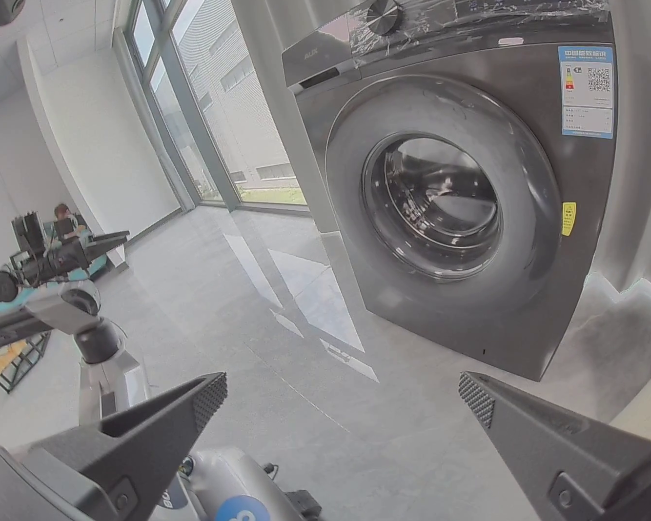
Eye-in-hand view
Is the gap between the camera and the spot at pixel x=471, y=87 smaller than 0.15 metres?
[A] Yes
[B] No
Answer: B
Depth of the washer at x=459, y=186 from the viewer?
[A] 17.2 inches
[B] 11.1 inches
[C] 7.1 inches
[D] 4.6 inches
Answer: A
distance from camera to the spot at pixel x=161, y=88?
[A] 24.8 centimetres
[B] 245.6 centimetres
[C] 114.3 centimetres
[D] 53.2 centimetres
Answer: B
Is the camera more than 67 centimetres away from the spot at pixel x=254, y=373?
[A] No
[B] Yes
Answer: B
